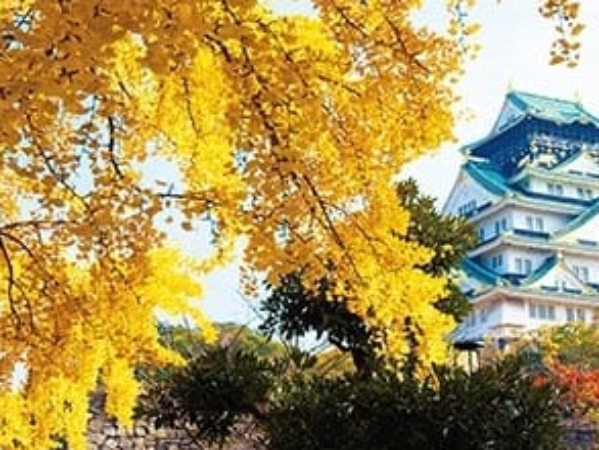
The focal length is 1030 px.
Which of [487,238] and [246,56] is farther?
[487,238]

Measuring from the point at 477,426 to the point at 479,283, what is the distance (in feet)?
82.2

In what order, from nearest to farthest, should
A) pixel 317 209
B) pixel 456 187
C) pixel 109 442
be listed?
pixel 317 209, pixel 109 442, pixel 456 187

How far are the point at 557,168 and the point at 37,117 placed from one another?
35326 millimetres

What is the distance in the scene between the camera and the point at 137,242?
12.7 ft

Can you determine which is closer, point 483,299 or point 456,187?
point 483,299

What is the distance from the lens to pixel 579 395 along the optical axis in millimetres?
15121

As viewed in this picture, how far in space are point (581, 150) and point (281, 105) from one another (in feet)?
116

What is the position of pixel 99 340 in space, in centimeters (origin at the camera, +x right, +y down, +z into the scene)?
(-96, 55, 502)

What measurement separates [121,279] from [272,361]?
4.34 m

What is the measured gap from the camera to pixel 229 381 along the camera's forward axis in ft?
26.1

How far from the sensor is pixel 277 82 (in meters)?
3.53

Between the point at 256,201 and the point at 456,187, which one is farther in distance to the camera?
the point at 456,187

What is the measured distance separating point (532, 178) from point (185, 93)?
32.4 metres

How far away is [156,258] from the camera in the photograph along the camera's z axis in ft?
17.9

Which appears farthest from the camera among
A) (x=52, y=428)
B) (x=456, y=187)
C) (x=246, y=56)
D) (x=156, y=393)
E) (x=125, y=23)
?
(x=456, y=187)

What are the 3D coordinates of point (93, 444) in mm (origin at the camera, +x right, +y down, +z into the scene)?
(-2477, 2642, 12665)

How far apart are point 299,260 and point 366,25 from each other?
1002mm

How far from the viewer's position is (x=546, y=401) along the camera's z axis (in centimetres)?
738

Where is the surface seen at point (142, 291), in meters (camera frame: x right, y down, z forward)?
(-0.75, 0.32, 4.98)

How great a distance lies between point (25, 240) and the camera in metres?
4.84

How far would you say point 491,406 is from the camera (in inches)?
282

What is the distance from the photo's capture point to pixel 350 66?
4298mm
